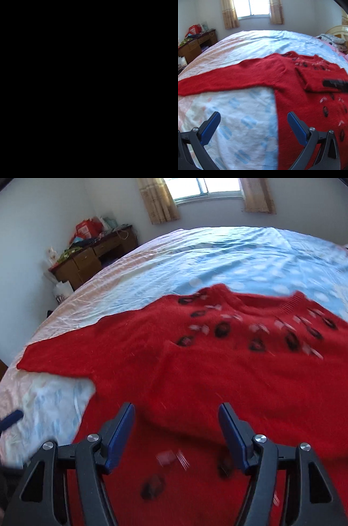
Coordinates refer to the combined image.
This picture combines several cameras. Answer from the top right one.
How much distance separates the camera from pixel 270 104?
0.157 m

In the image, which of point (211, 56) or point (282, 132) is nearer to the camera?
point (282, 132)

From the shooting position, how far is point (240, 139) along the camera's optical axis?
0.108 meters

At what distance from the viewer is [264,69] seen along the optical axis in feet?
0.769

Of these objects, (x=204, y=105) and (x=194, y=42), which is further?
(x=194, y=42)

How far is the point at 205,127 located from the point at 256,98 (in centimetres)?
11.8

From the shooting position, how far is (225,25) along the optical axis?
153.7 centimetres

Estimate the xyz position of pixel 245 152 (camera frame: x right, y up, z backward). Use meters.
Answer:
(-0.024, -0.107, -0.093)

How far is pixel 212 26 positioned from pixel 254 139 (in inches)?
107.25

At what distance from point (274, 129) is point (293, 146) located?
47 millimetres

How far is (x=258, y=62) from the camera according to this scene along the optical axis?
264mm

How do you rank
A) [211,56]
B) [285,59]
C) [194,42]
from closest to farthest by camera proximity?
1. [285,59]
2. [211,56]
3. [194,42]

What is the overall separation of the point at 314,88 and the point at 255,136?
0.577ft

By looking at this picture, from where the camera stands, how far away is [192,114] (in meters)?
0.123

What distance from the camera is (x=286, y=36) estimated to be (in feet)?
2.063

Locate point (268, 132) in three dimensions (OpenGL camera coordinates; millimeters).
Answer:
(12, -79, -117)

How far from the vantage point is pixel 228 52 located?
37.3 centimetres
